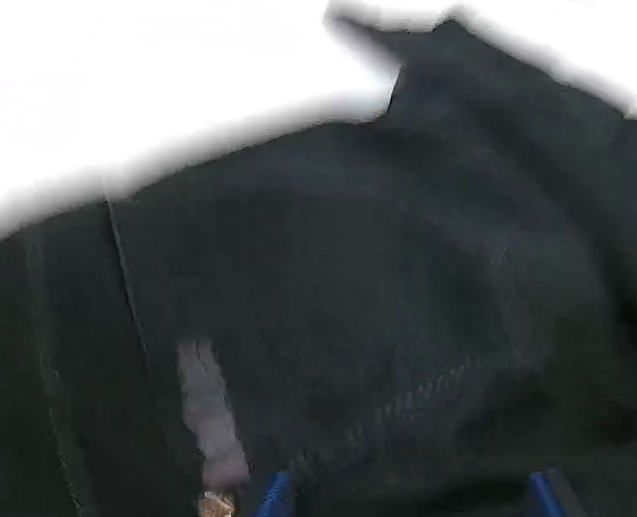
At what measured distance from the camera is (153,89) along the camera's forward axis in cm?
34.1

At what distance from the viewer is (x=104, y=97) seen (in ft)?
1.093

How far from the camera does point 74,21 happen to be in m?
0.496

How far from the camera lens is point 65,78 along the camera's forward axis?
367 millimetres

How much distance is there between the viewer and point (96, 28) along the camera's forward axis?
46.9 cm

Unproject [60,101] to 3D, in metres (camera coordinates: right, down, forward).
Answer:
(-0.197, -0.123, 0.334)

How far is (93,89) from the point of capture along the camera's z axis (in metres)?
0.346

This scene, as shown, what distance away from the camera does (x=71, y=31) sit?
0.468 metres

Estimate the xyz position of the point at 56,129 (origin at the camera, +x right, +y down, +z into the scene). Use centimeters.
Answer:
(-17.8, -9.2, 30.0)

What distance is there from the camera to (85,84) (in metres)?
0.355

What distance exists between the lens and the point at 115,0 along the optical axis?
56.1 centimetres
